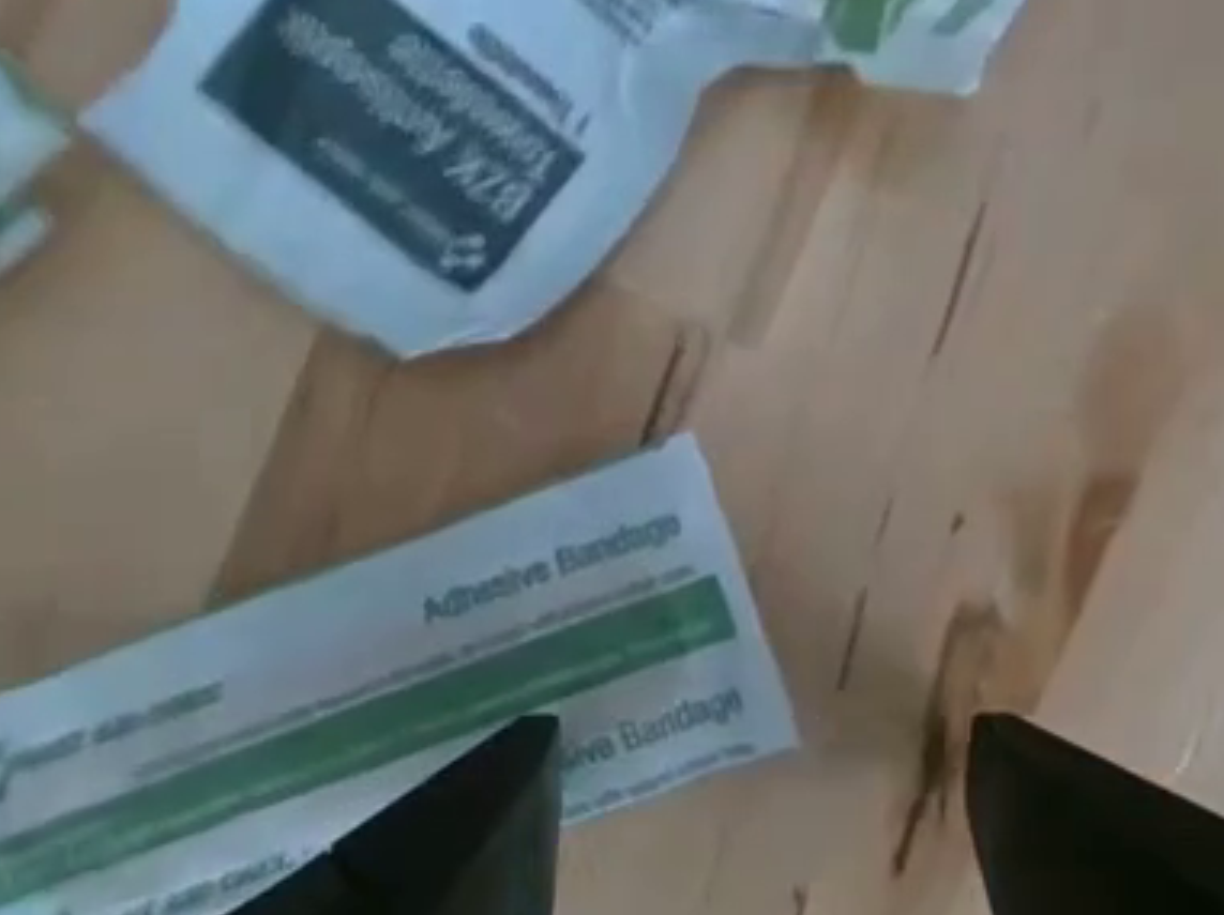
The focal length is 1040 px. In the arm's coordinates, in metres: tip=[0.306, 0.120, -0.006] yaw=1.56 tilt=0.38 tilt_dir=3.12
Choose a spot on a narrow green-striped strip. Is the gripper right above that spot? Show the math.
Narrow green-striped strip: at (673, 624)
Going straight down, the gripper lands at: (778, 744)
Gap right in the picture ≈ -0.011 m
Gap up in the picture ≈ 0.014 m
Picture right, in the arm's axes = (cos(yaw), sin(yaw)) = (cos(1.56), sin(1.56)) = (0.011, 1.000)
Picture up, in the arm's axes = (-sin(yaw), cos(yaw)) = (-1.000, 0.011)
Move = gap right × picture right + gap up × picture up = -0.011 × (0.011, 1.000) + 0.014 × (-1.000, 0.011) = (-0.014, -0.011) m
Goal = tip + move = (0.306, 0.120) + (-0.014, -0.011) = (0.292, 0.109) m
Length of the move = √((-0.014)² + (-0.011)²) = 0.018 m
Lined up (within 0.02 m)? 0.018 < 0.02, so yes
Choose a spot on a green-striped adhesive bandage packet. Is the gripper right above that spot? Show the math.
Green-striped adhesive bandage packet: at (136, 788)
Going straight down, the gripper lands at: (778, 744)
Gap right in the picture ≈ -0.067 m
Gap up in the picture ≈ -0.004 m
Picture right, in the arm's axes = (cos(yaw), sin(yaw)) = (cos(1.56), sin(1.56)) = (0.011, 1.000)
Picture up, in the arm's axes = (-sin(yaw), cos(yaw)) = (-1.000, 0.011)
Move = gap right × picture right + gap up × picture up = -0.067 × (0.011, 1.000) + (-0.004) × (-1.000, 0.011) = (0.003, -0.067) m
Goal = tip + move = (0.306, 0.120) + (0.003, -0.067) = (0.309, 0.053) m
Length of the move = √(0.003² + (-0.067)²) = 0.067 m
Lined up (within 0.02 m)? 0.067 ≥ 0.02, so no
